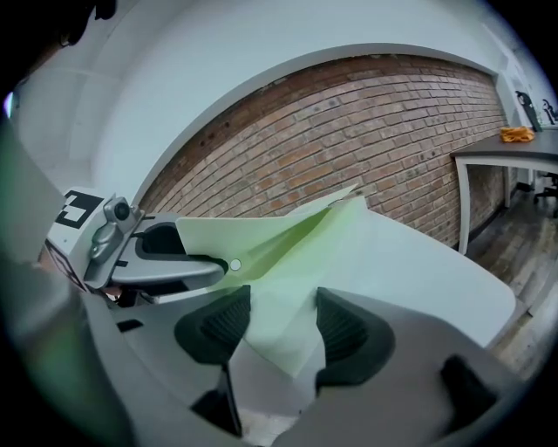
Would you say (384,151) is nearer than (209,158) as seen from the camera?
Yes

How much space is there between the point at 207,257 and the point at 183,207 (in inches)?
38.08

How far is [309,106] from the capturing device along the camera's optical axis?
519 millimetres

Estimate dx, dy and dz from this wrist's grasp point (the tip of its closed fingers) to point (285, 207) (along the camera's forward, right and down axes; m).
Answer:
(0.589, 0.029, -0.139)

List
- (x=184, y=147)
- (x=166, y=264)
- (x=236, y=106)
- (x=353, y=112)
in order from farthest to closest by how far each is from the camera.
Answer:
(x=184, y=147), (x=236, y=106), (x=353, y=112), (x=166, y=264)

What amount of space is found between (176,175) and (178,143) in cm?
24.9

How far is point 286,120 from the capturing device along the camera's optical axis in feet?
1.835

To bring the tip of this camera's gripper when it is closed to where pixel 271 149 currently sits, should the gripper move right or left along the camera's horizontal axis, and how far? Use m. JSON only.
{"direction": "left", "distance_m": 0.043}

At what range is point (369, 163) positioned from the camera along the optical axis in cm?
55.3

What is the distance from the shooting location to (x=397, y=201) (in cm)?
57.4

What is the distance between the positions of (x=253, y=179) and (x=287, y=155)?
0.712ft

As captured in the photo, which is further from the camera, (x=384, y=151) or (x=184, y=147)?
(x=184, y=147)

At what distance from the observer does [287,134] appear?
0.583 meters

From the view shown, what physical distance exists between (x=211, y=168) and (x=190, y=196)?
260 mm

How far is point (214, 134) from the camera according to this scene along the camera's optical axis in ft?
2.074

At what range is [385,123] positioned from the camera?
0.469 metres

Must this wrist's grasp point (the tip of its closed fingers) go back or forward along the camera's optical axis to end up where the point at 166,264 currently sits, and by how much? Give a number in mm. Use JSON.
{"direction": "back", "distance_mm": 22}

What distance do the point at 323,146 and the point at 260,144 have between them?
321 millimetres

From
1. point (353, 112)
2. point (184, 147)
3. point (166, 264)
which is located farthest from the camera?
point (184, 147)

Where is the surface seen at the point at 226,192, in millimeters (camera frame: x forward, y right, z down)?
(728, -324, -181)

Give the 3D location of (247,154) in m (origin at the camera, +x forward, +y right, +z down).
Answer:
(0.643, -0.183, -0.370)

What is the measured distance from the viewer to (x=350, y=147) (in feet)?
1.803

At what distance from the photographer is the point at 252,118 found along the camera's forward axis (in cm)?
57.9

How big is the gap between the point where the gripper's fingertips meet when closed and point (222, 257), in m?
0.053

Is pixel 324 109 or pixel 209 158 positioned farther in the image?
pixel 209 158

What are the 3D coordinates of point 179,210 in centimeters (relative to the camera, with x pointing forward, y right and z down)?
(83.5, -76.2, -9.4)

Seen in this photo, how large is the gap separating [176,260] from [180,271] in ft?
0.039
